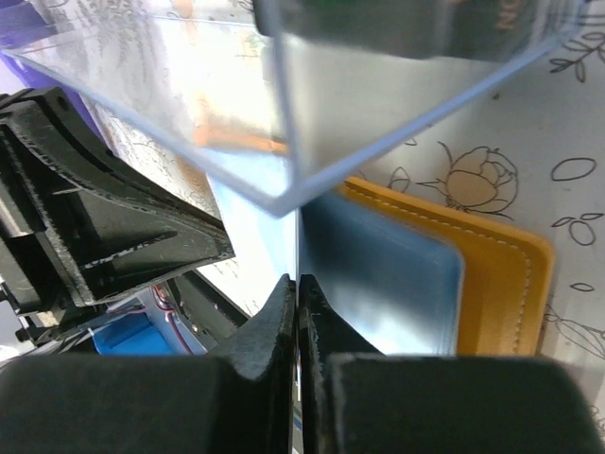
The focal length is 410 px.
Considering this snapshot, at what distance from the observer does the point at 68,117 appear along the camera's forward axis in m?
0.197

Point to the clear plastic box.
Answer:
[320, 124]

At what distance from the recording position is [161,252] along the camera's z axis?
0.218m

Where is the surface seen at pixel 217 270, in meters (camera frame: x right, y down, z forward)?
(-0.062, 0.032, 0.299)

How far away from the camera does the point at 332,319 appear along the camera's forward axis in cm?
10.0

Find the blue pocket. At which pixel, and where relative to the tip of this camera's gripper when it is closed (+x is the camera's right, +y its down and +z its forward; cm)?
[388, 274], offset (2.9, -0.5, -1.8)

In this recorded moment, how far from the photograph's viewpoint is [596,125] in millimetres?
72

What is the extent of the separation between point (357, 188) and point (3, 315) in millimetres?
435

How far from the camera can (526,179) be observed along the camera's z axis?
0.286ft

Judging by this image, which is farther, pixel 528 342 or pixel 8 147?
pixel 8 147

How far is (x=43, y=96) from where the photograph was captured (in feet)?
0.603

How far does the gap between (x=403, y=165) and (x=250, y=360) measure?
67 millimetres

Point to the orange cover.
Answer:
[502,284]

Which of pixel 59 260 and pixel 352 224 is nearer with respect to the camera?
pixel 352 224

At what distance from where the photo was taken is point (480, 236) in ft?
0.334

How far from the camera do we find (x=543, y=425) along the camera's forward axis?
0.099 ft

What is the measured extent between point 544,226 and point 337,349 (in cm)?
5.2

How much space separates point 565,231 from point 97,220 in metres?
0.196

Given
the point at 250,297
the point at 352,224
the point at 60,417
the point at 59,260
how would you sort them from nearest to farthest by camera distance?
the point at 60,417, the point at 352,224, the point at 59,260, the point at 250,297

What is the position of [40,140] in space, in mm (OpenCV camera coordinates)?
(-110, -36, 170)
